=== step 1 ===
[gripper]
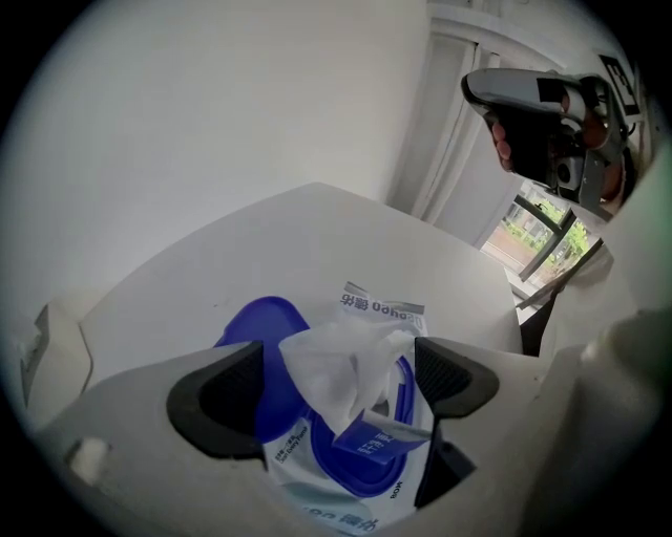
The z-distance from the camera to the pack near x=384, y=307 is 15.0 cm.
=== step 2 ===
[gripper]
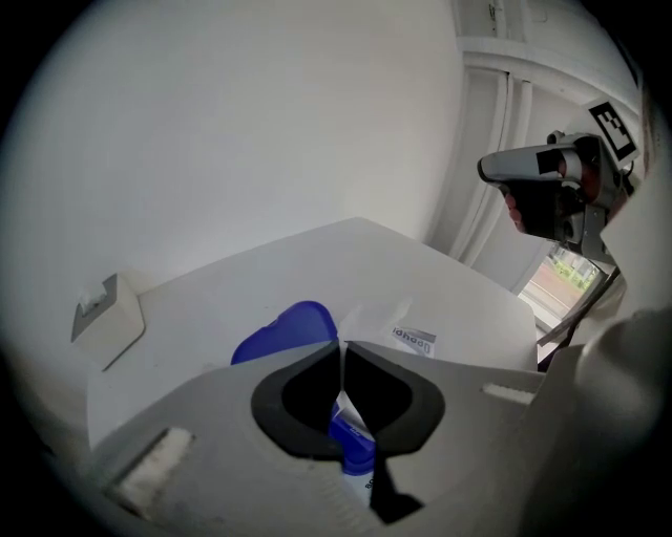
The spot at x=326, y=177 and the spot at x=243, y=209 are 21.9 cm apart.
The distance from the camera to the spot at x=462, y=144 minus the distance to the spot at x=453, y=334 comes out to 75.3 cm.
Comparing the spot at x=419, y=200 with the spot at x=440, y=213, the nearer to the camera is the spot at x=419, y=200.
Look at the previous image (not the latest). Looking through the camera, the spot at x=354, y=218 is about 32.1 cm away.
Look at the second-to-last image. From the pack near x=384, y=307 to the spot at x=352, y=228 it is 18.4 cm.
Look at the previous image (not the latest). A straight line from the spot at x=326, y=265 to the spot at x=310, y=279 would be 3.2 cm long.
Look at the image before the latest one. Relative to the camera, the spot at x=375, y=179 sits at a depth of 90.9 cm.
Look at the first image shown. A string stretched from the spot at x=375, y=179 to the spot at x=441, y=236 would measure 73.9 cm.
